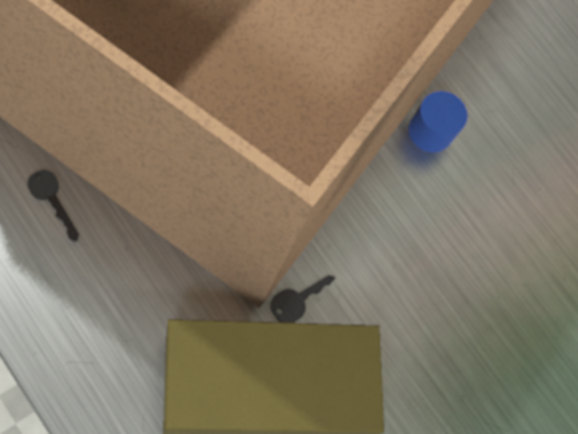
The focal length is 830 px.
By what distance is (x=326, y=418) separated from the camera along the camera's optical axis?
0.442 m

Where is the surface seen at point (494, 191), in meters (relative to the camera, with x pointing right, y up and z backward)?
(0.137, 0.016, -0.568)

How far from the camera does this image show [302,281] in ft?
1.713

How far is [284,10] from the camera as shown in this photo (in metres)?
0.587

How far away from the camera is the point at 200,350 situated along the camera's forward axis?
1.456ft

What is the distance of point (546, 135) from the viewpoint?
59.0cm

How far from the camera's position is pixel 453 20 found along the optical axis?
400 millimetres

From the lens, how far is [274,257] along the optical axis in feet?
1.404

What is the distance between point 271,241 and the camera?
0.413m

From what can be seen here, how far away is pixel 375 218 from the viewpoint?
0.546 m

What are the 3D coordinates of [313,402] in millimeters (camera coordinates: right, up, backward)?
(13, -100, -444)
